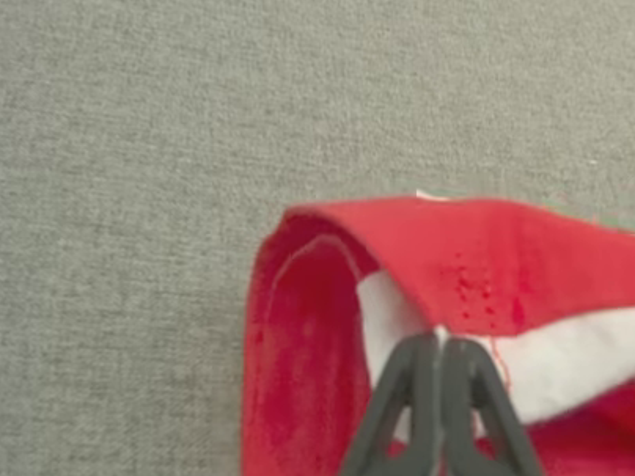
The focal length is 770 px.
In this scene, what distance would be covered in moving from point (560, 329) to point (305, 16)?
0.161 metres

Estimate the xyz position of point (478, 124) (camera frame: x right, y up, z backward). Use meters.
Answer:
(0.048, 0.033, -0.229)

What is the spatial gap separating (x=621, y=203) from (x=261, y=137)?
104 millimetres

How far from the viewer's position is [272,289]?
0.152 m

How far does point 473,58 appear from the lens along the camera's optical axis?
0.252 m

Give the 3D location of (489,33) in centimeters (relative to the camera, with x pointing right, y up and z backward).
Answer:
(5.9, 7.0, -26.7)

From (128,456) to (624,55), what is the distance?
8.93 inches

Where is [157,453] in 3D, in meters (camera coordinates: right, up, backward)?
(-0.029, -0.040, -0.143)

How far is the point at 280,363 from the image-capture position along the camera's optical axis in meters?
0.148

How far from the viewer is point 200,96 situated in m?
0.210

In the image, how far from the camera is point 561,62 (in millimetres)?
264

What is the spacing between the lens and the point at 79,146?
0.622ft

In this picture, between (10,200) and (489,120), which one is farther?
(489,120)

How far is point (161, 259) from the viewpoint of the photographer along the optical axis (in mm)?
172

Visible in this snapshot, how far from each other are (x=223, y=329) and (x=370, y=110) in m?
0.087

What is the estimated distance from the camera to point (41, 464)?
13.9 cm

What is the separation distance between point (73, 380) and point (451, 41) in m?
0.167

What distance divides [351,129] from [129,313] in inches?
3.30

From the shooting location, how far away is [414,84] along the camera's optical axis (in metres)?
0.235
